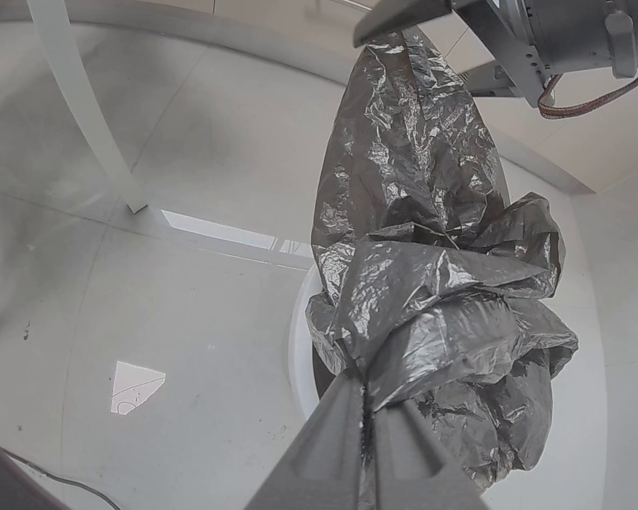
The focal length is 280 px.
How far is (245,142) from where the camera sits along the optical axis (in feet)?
1.553

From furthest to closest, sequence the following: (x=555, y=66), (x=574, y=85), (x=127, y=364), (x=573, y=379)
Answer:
(x=573, y=379)
(x=574, y=85)
(x=127, y=364)
(x=555, y=66)

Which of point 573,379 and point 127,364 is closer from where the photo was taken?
point 127,364

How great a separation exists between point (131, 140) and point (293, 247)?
33.9cm

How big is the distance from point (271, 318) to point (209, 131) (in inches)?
13.40

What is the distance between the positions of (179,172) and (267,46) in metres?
0.361

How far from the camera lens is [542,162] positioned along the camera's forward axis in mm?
689

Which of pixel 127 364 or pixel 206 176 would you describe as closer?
pixel 127 364

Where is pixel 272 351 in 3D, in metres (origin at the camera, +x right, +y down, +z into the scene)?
(-0.067, 0.135, 0.383)

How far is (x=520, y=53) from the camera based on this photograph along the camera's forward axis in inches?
3.68

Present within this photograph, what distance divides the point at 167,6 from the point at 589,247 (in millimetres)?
1391

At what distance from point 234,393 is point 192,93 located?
20.66 inches

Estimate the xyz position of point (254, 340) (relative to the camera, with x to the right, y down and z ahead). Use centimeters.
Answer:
(-9.0, 11.9, 38.1)

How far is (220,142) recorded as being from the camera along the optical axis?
1.506 ft

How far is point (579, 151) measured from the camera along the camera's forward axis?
552mm

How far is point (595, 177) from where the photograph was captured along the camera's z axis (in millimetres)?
628

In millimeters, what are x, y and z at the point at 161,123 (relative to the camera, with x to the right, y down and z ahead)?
(-289, -226, 436)

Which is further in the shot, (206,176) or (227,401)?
(206,176)

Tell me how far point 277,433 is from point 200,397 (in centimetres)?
11.2

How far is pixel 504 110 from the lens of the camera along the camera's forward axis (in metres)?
0.513

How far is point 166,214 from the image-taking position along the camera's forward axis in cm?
39.8

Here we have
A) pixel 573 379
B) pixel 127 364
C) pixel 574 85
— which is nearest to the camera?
pixel 127 364

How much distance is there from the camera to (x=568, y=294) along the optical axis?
0.613m
